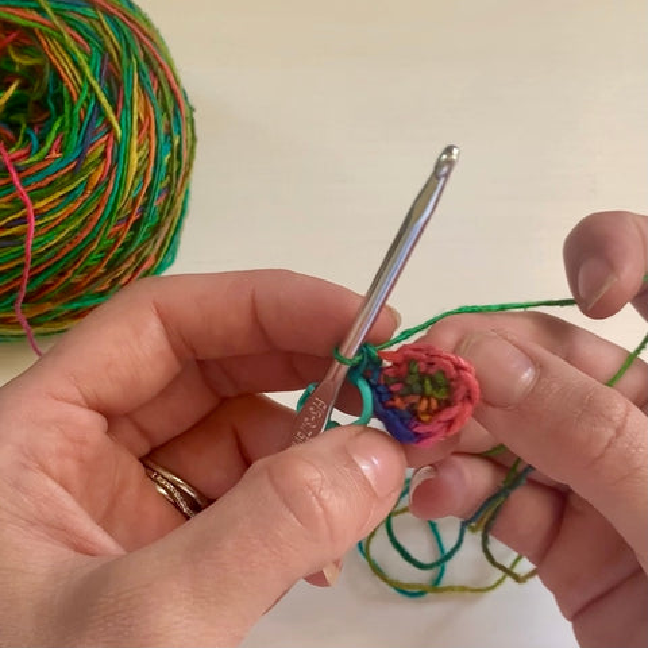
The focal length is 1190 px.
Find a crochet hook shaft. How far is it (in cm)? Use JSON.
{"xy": [375, 300], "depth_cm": 24.3}
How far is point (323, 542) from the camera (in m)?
0.233
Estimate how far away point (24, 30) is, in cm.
33.2
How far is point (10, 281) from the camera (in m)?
0.332
